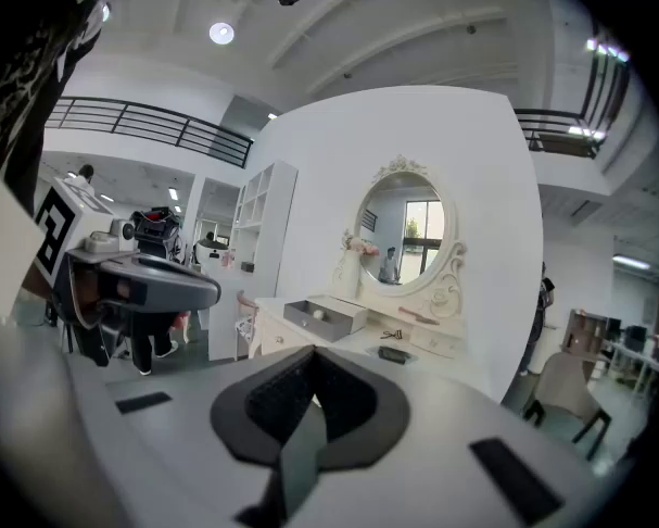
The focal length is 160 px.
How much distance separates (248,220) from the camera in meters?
1.74

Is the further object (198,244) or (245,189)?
(198,244)

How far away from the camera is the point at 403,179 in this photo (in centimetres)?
77.3

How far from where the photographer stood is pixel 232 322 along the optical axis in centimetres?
121.9

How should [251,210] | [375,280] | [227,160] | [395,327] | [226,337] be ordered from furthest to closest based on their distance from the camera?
[227,160] → [251,210] → [226,337] → [375,280] → [395,327]

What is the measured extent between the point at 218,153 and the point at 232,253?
257.5cm

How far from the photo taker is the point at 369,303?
0.76 m

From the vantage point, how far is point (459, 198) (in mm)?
568

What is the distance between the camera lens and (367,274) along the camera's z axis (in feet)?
2.75

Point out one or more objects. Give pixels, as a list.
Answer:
- box (326, 316)

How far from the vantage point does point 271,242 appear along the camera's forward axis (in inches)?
56.02

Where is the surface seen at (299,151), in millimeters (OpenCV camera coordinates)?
(-309, -1198, 1538)

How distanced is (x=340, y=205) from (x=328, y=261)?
368mm

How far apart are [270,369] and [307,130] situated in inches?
81.17

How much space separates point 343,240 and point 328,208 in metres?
0.40

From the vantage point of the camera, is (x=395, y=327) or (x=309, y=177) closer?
(x=395, y=327)

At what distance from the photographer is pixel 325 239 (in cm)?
109.9

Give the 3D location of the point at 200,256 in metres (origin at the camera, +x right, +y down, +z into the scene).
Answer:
(-2.020, -0.123, 2.154)
